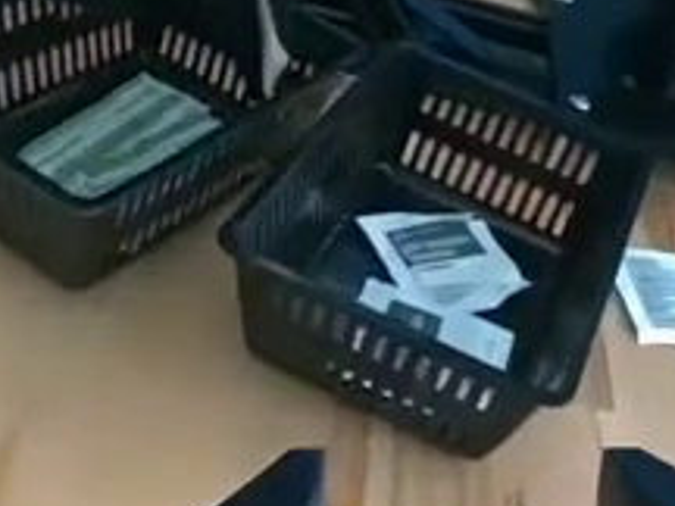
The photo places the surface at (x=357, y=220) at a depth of 40.2 centimetres.
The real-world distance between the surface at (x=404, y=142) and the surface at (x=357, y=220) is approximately 4.9 centimetres.
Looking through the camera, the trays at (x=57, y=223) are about 32.7 centimetres away.
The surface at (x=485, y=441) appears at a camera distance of 31.6 centimetres.
